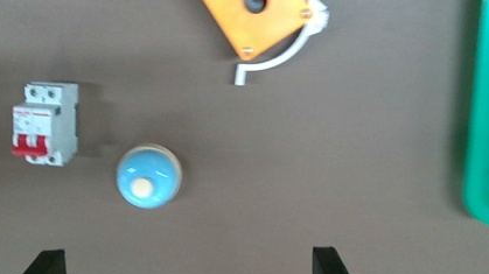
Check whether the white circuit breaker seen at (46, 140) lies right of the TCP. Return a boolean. false
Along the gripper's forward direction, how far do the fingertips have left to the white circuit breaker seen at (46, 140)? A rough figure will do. Roughly 0.25 meters.
